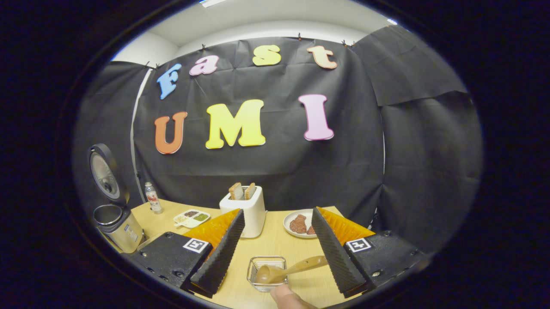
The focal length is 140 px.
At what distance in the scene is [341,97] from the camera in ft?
2.280

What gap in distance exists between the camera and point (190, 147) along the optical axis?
71.5cm

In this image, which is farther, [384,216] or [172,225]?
[384,216]

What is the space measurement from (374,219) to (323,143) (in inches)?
31.12

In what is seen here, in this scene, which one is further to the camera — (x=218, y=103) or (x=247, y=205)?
(x=218, y=103)

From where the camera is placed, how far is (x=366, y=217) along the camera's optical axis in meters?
0.745

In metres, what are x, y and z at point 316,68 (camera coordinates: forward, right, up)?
(0.707, 0.261, 0.670)

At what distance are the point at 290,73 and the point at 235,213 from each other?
0.904 meters

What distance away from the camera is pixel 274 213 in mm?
606

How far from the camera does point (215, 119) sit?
2.419 ft

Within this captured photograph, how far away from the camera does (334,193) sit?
723mm

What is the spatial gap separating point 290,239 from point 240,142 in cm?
58.9

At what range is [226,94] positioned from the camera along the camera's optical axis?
29.02 inches

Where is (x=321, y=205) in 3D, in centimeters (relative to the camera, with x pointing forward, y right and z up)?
(72.9, 26.2, -32.1)

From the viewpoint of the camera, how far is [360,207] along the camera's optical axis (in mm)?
735

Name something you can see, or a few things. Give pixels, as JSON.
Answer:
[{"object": "cooker", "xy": [116, 223]}, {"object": "holder", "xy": [267, 272]}, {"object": "spoon", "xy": [292, 268]}, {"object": "small bottle", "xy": [151, 198]}]

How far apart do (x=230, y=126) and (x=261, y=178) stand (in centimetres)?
37.4
